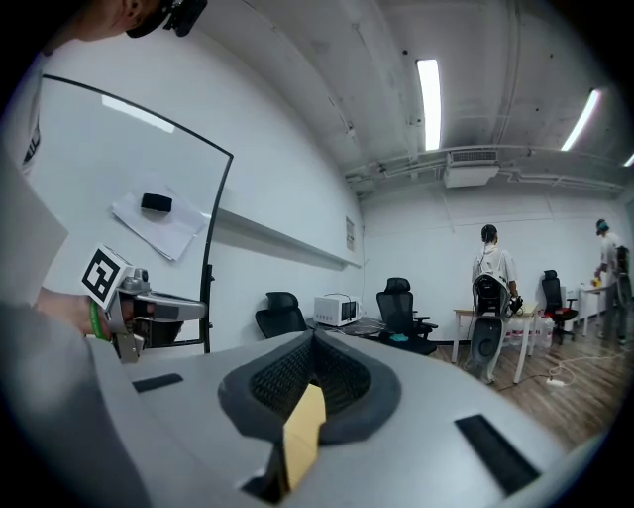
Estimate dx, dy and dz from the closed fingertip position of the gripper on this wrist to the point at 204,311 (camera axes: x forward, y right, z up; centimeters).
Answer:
(8.1, -16.3, -2.8)

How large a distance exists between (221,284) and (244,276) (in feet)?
0.575

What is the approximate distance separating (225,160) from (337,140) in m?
1.935

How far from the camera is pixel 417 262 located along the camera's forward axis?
2442 mm

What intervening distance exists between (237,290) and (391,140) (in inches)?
113.72

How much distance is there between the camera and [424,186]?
2.525 m

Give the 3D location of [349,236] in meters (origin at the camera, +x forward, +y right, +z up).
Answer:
(2.442, 0.535, 0.340)

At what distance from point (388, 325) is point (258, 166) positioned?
6.805ft

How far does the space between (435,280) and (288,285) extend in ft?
8.206

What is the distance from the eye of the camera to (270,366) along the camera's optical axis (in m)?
0.062

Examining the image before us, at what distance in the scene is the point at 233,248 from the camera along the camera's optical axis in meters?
0.937

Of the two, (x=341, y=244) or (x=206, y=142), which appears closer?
(x=206, y=142)

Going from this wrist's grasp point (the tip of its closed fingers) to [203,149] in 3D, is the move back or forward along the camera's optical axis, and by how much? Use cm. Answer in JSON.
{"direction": "forward", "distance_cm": 39.5}

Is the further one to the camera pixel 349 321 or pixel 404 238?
pixel 404 238

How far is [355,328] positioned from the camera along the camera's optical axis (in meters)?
1.191

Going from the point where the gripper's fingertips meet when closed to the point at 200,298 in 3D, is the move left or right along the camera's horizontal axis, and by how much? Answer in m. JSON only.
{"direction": "left", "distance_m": 0.462}

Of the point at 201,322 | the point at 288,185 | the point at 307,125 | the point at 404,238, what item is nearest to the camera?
the point at 201,322

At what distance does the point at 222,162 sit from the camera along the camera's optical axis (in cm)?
59.0

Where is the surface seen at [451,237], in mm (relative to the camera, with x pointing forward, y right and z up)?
(2157, 2424, 353)

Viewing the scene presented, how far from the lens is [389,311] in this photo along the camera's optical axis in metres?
1.675

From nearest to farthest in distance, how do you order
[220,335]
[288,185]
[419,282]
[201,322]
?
[201,322] → [220,335] → [288,185] → [419,282]

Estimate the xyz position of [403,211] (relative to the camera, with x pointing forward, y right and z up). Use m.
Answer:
(2.724, 1.760, 0.920)

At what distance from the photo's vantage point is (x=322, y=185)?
178.3 cm

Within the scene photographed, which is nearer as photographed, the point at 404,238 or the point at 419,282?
the point at 419,282

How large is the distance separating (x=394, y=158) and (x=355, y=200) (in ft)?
3.837

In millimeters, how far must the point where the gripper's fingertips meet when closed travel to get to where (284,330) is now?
1057

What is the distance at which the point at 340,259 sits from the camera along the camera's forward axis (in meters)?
2.142
